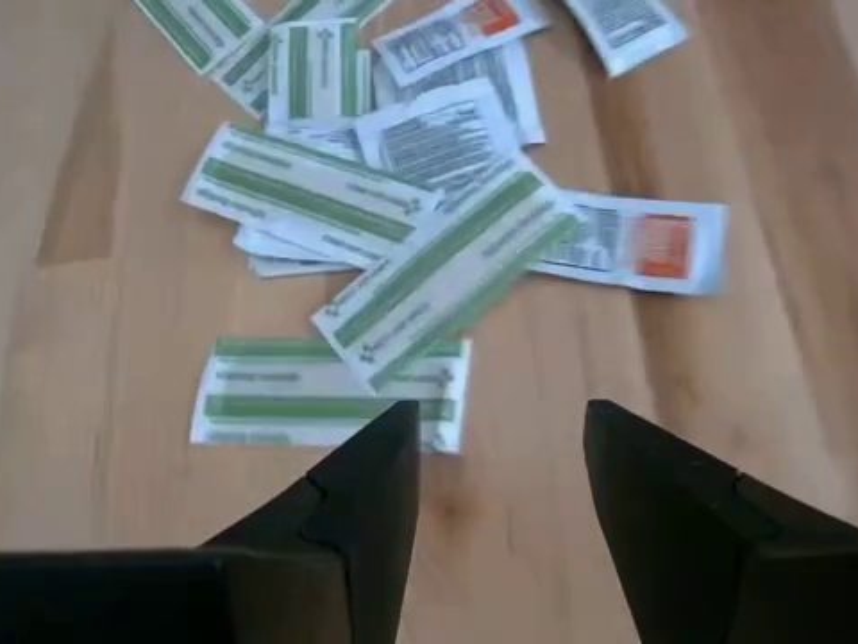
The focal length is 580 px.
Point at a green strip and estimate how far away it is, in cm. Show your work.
Position in the image: (522, 185)
Endpoints: (336, 339), (533, 175)
Size in the image = √((533 − 336)² + (339 − 175)²) = 256 px
True size ≈ 8.5 cm
Depth = focal length × true size / size in the image = 580 × 8.5 / 256 = 19.3 cm
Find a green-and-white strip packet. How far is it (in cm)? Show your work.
Position in the image: (428, 292)
Endpoints: (345, 360), (551, 185)
Size in the image = √((551 − 345)² + (360 − 185)²) = 270 px
True size ≈ 8.8 cm
Depth = focal length × true size / size in the image = 580 × 8.8 / 270 = 18.9 cm
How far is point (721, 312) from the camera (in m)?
0.174
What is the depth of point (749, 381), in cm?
16.6
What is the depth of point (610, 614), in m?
0.154
